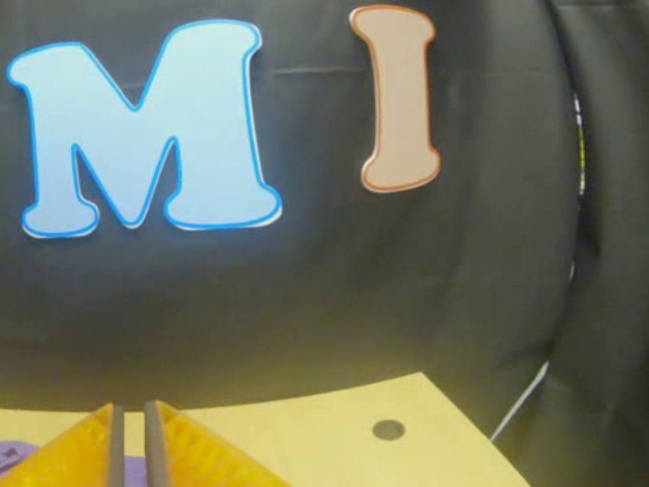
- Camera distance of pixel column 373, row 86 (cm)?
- 60.5cm
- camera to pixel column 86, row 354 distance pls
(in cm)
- 54.7cm
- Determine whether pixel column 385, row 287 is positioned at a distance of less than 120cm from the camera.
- yes
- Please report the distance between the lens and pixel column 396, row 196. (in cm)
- 65.7cm
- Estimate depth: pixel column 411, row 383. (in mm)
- 785mm
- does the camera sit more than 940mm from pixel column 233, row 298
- no
